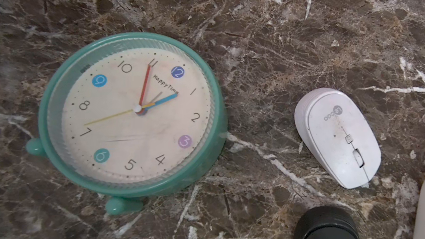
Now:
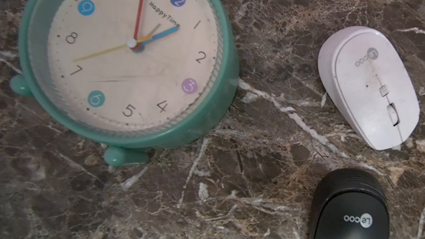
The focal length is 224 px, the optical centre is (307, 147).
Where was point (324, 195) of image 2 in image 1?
[303, 231]
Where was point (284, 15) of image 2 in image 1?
[265, 79]
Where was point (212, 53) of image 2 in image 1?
[205, 114]
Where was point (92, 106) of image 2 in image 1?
[97, 161]
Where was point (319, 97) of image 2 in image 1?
[297, 145]
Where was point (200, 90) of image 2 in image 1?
[194, 144]
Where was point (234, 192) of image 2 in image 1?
[222, 233]
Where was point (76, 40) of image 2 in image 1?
[88, 107]
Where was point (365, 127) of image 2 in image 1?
[336, 169]
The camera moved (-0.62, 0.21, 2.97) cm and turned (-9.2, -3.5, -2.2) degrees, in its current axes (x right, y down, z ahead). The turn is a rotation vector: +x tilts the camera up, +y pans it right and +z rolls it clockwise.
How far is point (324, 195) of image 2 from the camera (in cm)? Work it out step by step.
Match in image 1: (303, 231)
Lens distortion: small, but non-square pixels can throw off triangulation
Depth ≈ 16.1 cm
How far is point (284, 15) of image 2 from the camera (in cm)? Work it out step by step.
Match in image 1: (265, 79)
Lens distortion: small, but non-square pixels can throw off triangulation
Depth ≈ 19.2 cm
